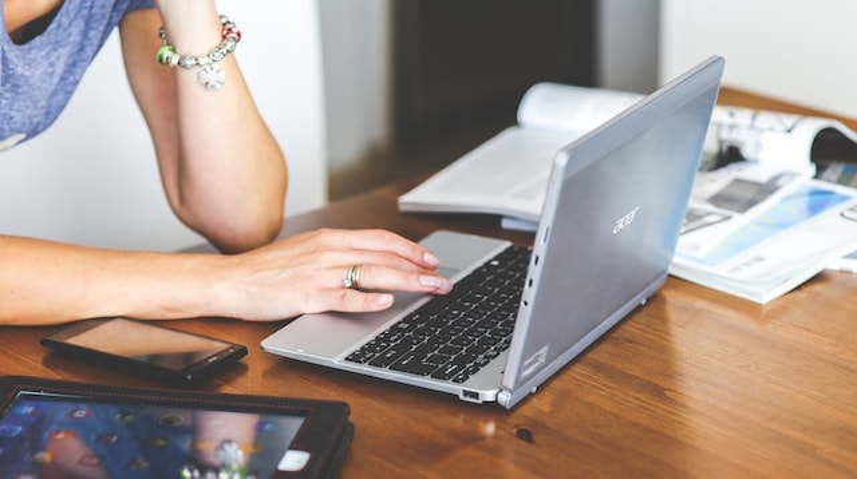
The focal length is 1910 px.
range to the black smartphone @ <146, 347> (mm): 1110
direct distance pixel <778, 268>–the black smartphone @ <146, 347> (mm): 402
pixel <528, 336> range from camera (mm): 1020
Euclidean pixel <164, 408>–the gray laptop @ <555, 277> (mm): 219
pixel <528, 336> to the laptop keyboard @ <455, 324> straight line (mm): 110
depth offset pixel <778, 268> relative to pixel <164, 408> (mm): 196
